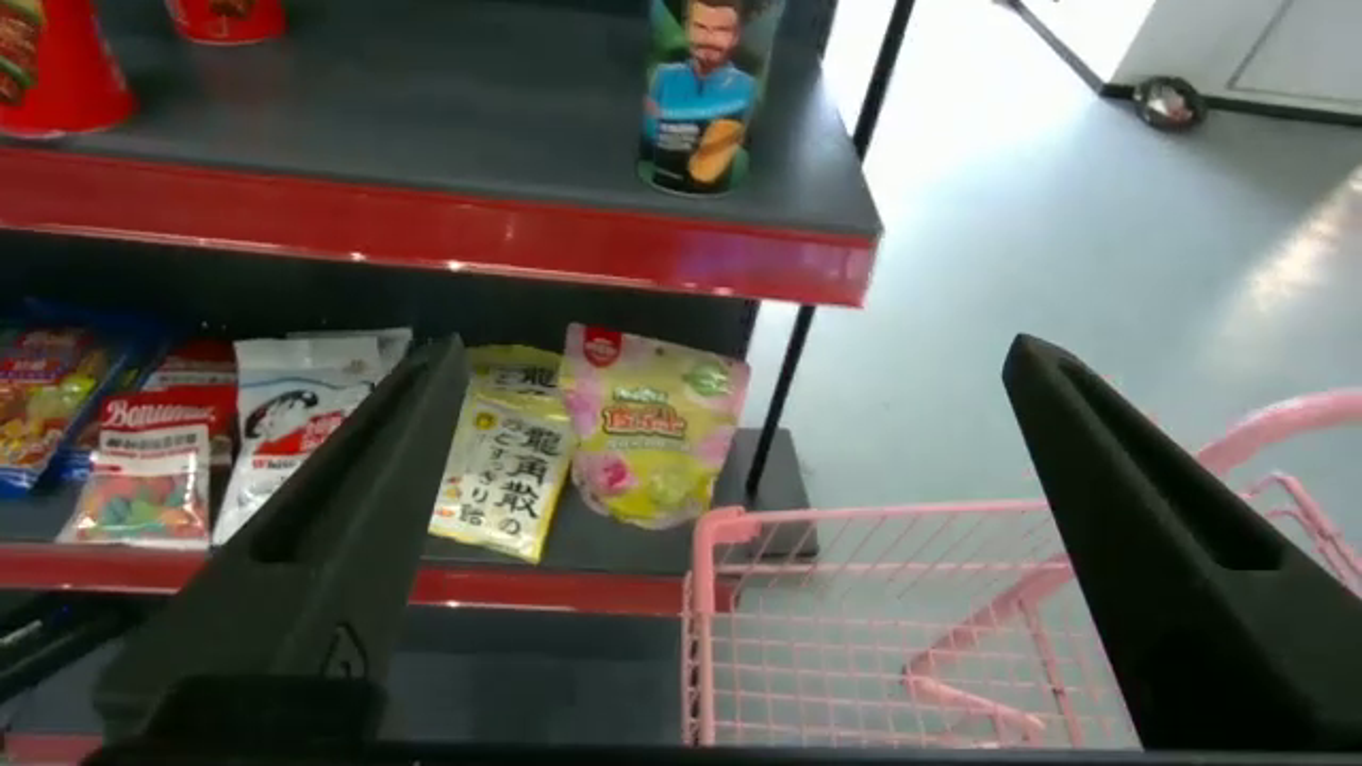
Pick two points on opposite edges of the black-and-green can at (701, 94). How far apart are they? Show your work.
Physical span ≈ 5.9 cm
Edge pixels: (647, 92), (757, 98)
Span in pixels = √((757 - 647)² + (98 - 92)²) = 110 px
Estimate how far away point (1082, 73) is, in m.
3.34
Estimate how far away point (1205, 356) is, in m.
2.13
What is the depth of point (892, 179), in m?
2.54
